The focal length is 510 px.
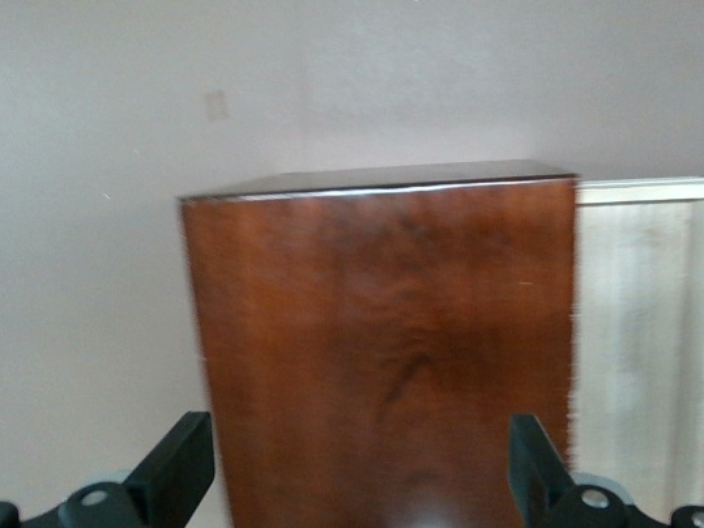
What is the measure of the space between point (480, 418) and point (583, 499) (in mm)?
248

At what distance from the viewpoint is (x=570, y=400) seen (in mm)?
330

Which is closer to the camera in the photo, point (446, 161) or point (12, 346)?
point (446, 161)

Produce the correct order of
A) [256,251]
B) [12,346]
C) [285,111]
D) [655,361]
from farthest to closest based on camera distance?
1. [12,346]
2. [285,111]
3. [655,361]
4. [256,251]

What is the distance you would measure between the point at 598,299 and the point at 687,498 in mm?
180

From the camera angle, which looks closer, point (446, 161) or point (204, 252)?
point (204, 252)

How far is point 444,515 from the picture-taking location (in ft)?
1.203

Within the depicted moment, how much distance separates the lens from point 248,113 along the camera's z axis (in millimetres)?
531

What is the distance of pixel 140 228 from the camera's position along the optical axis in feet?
1.916

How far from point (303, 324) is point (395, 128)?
0.252 m

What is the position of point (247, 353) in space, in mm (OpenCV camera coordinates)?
(-73, 62, 360)

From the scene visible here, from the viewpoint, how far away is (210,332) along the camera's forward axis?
36.1cm

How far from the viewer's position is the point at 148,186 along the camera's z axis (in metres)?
0.570

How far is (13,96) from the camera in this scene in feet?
1.875

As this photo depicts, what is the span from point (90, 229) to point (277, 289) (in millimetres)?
359

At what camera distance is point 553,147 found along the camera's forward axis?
1.594ft

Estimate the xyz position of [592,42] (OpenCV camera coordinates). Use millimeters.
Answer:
(226, -209, 458)

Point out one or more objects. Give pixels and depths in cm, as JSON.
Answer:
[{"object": "drawer", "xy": [653, 324], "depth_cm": 39.6}]
